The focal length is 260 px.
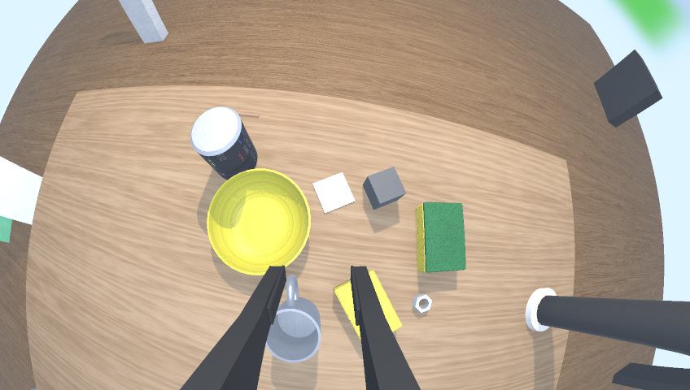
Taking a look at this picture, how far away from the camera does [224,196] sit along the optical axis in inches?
14.16

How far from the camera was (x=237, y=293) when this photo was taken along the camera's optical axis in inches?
13.64

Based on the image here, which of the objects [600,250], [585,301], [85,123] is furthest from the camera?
[600,250]

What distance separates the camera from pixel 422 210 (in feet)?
1.24

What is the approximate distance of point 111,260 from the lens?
12.82 inches

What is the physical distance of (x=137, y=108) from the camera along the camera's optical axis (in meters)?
0.41

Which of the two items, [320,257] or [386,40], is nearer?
[320,257]

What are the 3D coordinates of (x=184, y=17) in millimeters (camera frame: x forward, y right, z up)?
(1426, -1279, 1415)

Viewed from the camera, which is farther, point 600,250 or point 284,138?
point 600,250

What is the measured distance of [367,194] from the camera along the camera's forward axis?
0.40 meters

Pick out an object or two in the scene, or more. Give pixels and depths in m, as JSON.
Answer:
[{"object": "tile", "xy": [334, 192], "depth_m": 0.400}, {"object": "mug", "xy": [294, 327], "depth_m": 0.339}, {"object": "can", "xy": [224, 141], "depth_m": 0.291}, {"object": "nut", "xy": [426, 304], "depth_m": 0.364}, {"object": "cube", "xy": [383, 188], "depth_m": 0.367}, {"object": "sponge", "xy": [440, 237], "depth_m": 0.362}]

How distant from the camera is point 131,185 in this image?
36.6 cm

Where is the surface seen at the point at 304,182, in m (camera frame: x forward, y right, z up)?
(0.402, -0.063, 0.020)

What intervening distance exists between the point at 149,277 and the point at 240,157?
266 mm

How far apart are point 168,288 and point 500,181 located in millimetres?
629

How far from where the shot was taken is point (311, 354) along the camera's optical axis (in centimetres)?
24.9

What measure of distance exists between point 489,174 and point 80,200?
33.31 inches

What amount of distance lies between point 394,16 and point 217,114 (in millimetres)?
1850
